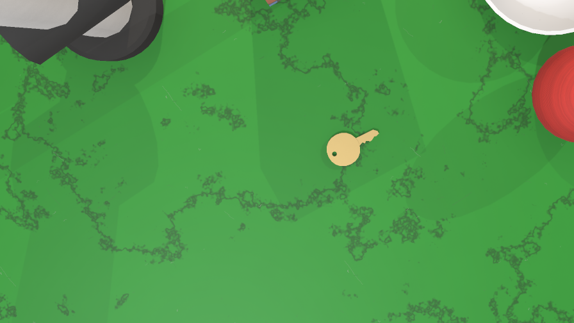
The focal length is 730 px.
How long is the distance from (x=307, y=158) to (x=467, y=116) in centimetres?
13.7

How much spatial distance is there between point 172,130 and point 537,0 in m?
0.314

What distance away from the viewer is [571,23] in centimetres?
56.1

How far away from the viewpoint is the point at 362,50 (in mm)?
593

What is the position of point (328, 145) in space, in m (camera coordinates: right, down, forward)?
(0.035, -0.014, 0.601)

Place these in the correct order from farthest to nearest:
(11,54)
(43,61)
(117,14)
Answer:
(11,54), (117,14), (43,61)

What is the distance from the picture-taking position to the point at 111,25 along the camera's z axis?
0.534 meters

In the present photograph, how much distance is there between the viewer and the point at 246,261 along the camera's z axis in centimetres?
61.9

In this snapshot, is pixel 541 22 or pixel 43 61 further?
pixel 541 22

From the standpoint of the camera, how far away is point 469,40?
58.9cm

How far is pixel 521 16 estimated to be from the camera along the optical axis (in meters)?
0.567

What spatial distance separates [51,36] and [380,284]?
0.334 m

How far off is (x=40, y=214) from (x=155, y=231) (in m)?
0.100

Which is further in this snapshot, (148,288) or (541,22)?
(148,288)

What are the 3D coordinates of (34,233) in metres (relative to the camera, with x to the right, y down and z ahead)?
(-0.216, 0.062, 0.623)

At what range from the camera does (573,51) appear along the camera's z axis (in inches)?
21.23

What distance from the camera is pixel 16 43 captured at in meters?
0.442
